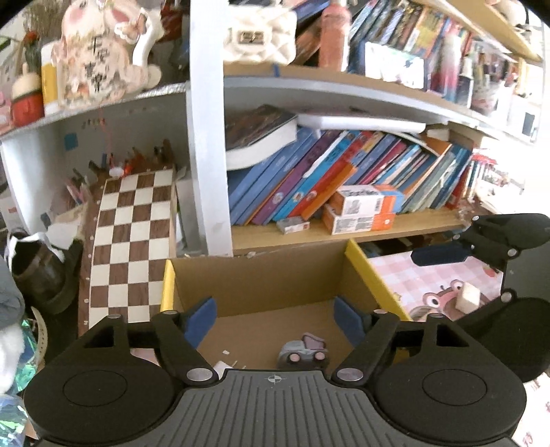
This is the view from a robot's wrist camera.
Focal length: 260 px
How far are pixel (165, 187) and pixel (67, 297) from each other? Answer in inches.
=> 9 inches
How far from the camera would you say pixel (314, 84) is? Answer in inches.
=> 16 inches
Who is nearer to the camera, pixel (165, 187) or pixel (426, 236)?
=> pixel (165, 187)
